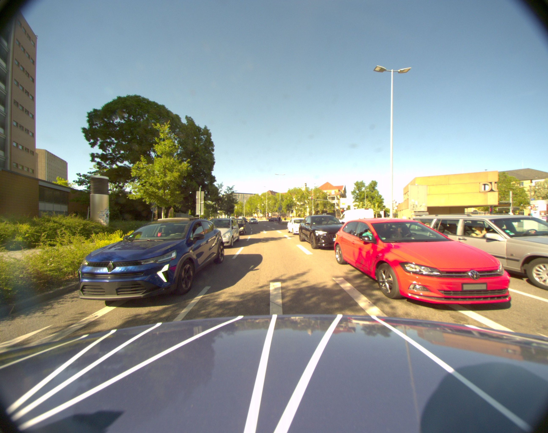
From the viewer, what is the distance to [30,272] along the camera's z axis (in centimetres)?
417

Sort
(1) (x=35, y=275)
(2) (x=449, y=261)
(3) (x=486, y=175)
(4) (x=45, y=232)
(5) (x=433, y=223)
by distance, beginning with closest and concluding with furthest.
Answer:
(2) (x=449, y=261) < (1) (x=35, y=275) < (5) (x=433, y=223) < (4) (x=45, y=232) < (3) (x=486, y=175)

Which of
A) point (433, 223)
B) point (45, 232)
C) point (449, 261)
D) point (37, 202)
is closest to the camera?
point (449, 261)

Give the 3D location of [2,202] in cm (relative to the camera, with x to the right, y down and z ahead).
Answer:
(-1986, -115, 1401)

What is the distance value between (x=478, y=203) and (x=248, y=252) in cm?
3499

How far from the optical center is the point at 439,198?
29.0 meters

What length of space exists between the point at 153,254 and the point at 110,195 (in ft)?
58.9

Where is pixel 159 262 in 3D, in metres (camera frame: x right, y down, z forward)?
(-2.08, 0.79, 3.45)

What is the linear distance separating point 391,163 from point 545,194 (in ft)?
351

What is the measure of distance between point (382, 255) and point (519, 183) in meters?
122

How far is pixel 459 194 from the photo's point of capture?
28.0 meters

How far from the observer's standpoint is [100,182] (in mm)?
13039

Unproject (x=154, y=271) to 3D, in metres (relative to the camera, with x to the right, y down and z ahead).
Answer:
(-2.08, 0.91, 3.33)

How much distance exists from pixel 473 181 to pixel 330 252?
32440 millimetres

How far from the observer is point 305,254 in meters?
8.42

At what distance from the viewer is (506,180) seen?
79.5m

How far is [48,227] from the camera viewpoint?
10.0 meters

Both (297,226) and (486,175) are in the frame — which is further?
(486,175)

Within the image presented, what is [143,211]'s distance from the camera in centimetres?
3474

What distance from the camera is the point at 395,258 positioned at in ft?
11.1

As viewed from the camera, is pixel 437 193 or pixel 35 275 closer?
pixel 35 275

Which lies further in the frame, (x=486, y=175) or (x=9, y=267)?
(x=486, y=175)

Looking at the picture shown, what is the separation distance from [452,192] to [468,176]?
272 centimetres
